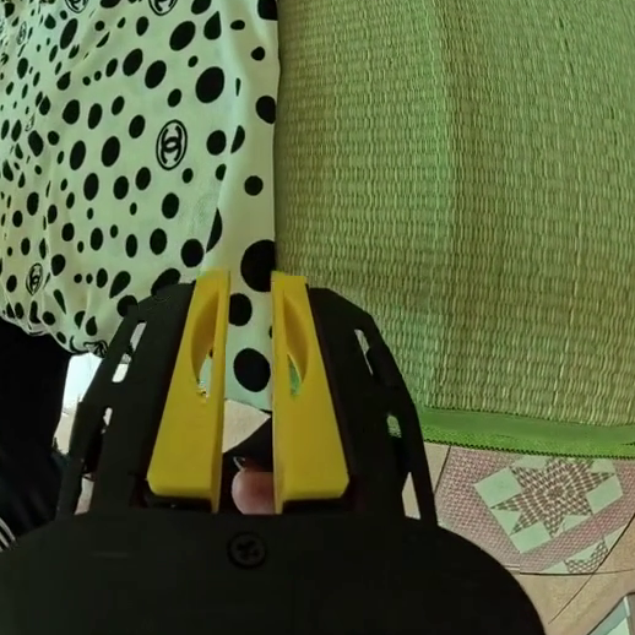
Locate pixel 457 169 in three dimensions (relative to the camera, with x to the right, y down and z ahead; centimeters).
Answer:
(7.3, -7.1, 15.7)

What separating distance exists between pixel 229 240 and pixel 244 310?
0.041 meters

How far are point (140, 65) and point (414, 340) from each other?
0.902ft

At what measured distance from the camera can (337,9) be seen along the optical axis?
0.153 meters

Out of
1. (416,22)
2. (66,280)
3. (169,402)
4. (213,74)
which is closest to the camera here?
(169,402)

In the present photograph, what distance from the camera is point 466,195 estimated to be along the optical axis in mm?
158

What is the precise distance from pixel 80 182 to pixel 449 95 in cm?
28.7

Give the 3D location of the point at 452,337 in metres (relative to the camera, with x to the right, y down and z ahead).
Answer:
(0.070, 0.011, 0.172)

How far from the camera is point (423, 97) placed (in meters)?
0.153

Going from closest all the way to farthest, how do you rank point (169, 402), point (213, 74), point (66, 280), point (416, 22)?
point (169, 402) → point (416, 22) → point (213, 74) → point (66, 280)

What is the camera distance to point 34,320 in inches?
10.93

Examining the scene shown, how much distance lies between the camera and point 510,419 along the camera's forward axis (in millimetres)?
171

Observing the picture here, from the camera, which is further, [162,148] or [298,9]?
[162,148]

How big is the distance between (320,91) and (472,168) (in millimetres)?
92

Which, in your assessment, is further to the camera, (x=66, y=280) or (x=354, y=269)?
(x=66, y=280)

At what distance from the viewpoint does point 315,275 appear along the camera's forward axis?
0.619 feet

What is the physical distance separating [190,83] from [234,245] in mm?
121

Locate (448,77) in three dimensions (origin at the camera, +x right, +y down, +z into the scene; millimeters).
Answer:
(74, -120, 148)

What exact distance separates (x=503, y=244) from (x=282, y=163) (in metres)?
0.126

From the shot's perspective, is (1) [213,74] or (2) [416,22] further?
(1) [213,74]

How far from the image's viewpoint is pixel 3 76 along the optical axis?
0.255 m

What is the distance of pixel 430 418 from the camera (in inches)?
7.15

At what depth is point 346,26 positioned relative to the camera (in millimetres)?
154
